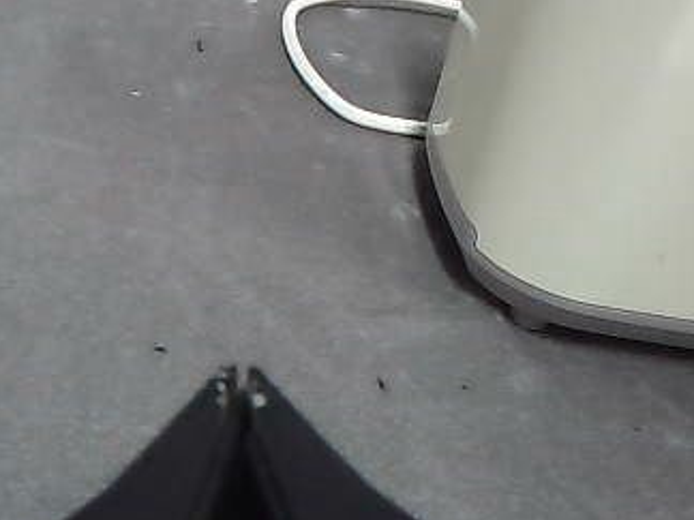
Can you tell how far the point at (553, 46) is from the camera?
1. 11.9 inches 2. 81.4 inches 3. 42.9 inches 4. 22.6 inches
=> 1
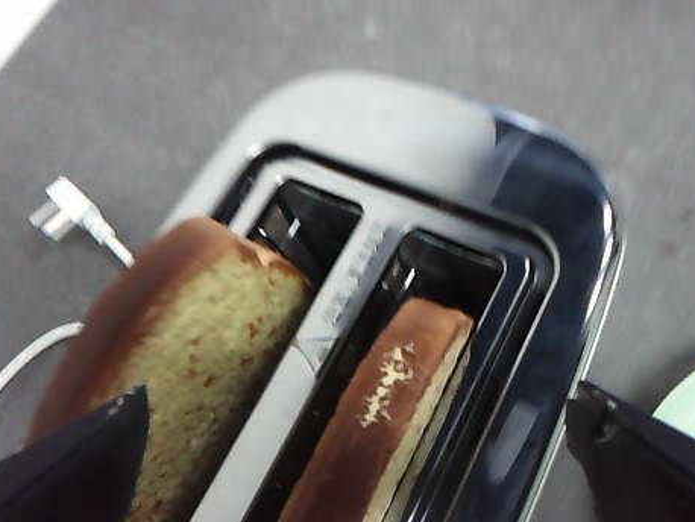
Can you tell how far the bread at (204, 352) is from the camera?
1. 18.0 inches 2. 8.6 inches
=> 2
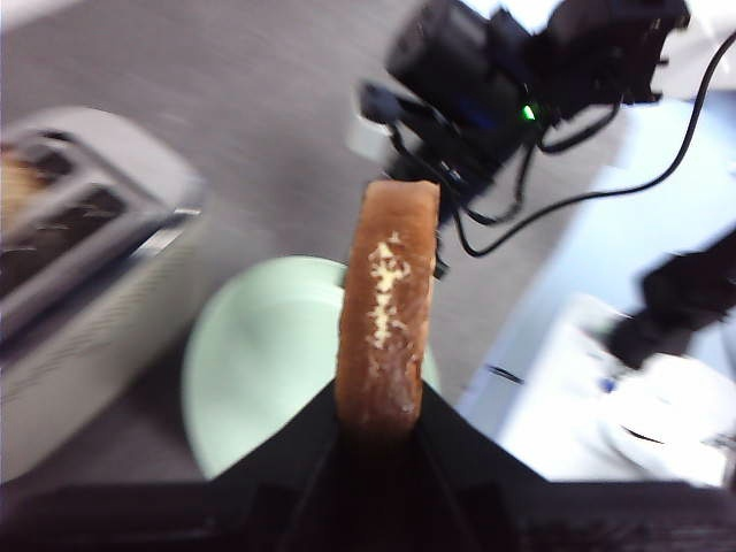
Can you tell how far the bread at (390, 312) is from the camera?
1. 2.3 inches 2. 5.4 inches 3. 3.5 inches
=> 3
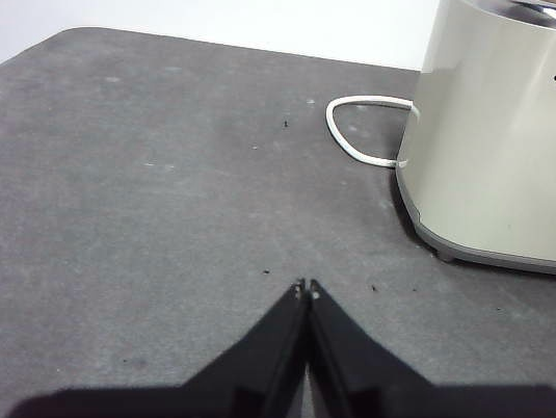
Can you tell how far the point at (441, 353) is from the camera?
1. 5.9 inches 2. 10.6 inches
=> 2
